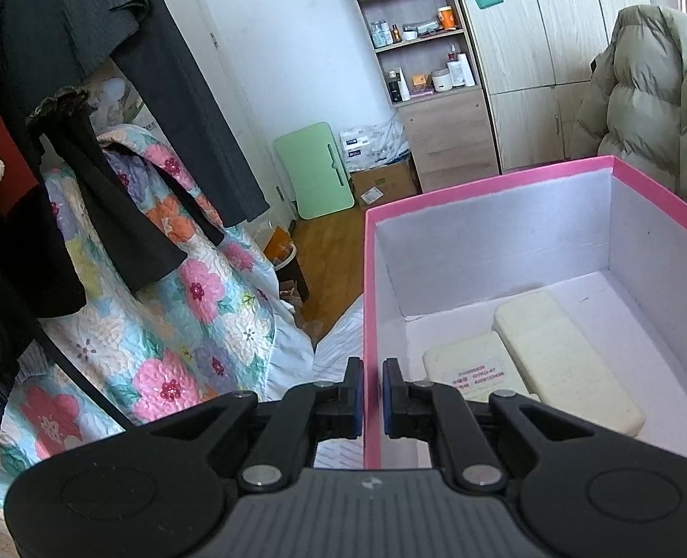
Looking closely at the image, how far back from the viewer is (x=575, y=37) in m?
1.311

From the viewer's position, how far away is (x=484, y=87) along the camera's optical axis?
158.3cm

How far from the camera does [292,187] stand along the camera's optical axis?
2.415m

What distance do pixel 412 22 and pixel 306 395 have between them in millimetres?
2118

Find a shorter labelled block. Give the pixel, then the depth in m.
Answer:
(470,371), 0.213 m

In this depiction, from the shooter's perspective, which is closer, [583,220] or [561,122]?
[583,220]

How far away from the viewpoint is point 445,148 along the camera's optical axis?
5.975 feet

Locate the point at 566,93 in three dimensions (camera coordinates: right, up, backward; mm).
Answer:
(1120, 961, -1500)

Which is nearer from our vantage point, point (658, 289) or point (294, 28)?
point (658, 289)

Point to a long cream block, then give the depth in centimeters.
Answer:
[566,361], 20.5 centimeters

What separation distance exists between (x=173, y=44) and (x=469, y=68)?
1493 millimetres

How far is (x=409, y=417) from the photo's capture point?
0.090 meters

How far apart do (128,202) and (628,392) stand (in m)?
0.880

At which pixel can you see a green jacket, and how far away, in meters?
(666, 105), 0.592 meters

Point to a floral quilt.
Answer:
[174,331]

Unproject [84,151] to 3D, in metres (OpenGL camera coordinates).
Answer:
(-0.573, 0.275, -0.643)

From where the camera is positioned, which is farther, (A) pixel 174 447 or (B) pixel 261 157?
(B) pixel 261 157

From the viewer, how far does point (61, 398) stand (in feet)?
1.621

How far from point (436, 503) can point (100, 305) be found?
652 millimetres

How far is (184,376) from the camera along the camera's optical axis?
691 millimetres

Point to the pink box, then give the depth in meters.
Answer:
[490, 190], 0.245 meters

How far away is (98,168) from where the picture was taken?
67.0 cm
